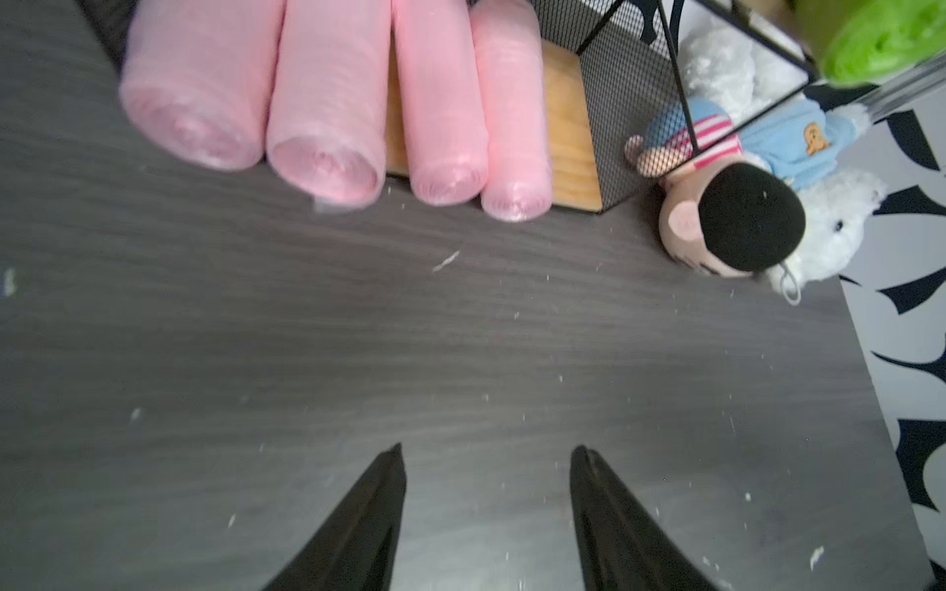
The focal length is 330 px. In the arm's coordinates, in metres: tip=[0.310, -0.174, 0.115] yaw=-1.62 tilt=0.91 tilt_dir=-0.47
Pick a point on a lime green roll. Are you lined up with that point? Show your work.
Lime green roll: pixel (868, 38)
Where the gripper would land if lowered straight down: (397, 442)
Gap right in the image ≈ 0.109 m
Gap up in the image ≈ 0.129 m
Image right, in the arm's axes = (cos(yaw), sin(yaw)) = (cos(-1.62), sin(-1.62)) = (-0.049, -0.999)
Image up, in the arm's axes = (-sin(yaw), cos(yaw)) = (0.999, -0.049)
Move = gap right × image right + gap up × image up = 0.109 × (-0.049, -0.999) + 0.129 × (0.999, -0.049) = (0.124, -0.115) m
Goal = tip + move = (0.310, -0.174) + (0.124, -0.115) = (0.434, -0.289) m
Length of the move = √(0.124² + (-0.115)²) = 0.169 m
Lined up (within 0.02 m)? 0.169 ≥ 0.02, so no
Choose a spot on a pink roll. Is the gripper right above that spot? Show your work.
Pink roll: pixel (195, 89)
Where the gripper would land if lowered straight down: (397, 442)
Gap right in the image ≈ -0.102 m
Gap up in the image ≈ 0.124 m
Image right, in the arm's axes = (cos(yaw), sin(yaw)) = (cos(-1.62), sin(-1.62)) = (-0.049, -0.999)
Image up, in the arm's axes = (-sin(yaw), cos(yaw)) = (0.999, -0.049)
Move = gap right × image right + gap up × image up = -0.102 × (-0.049, -0.999) + 0.124 × (0.999, -0.049) = (0.129, 0.096) m
Goal = tip + move = (0.310, -0.174) + (0.129, 0.096) = (0.439, -0.078) m
Length of the move = √(0.129² + 0.096²) = 0.161 m
Lined up (within 0.02 m)? 0.161 ≥ 0.02, so no
